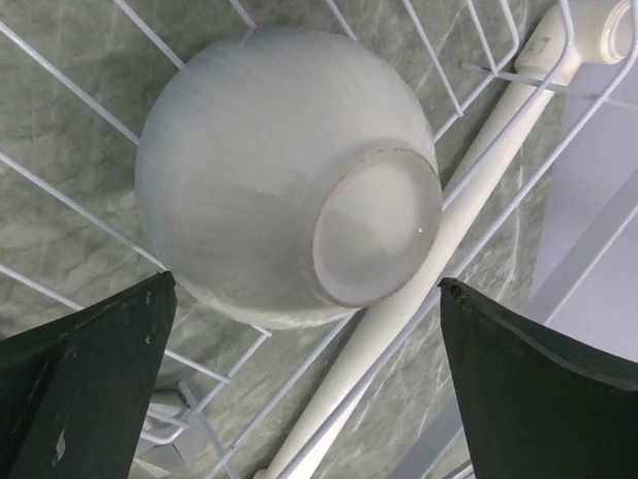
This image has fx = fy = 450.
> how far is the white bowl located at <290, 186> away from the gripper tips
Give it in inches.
~1.7 in.
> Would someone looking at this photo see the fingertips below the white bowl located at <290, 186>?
Yes.
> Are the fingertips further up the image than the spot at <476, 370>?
Yes.
